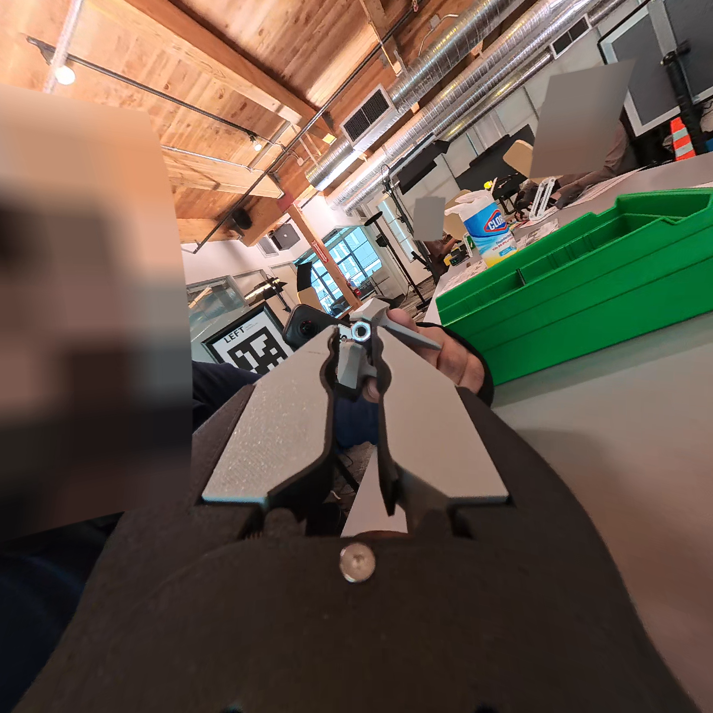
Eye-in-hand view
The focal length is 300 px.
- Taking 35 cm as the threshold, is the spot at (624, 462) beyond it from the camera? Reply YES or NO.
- NO
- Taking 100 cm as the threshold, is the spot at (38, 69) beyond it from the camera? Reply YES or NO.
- YES
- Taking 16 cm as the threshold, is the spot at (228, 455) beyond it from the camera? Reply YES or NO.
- NO
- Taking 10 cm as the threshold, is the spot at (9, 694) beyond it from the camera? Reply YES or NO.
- YES
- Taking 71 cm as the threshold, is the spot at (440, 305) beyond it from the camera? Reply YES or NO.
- NO
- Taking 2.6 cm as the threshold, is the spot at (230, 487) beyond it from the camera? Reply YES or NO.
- YES
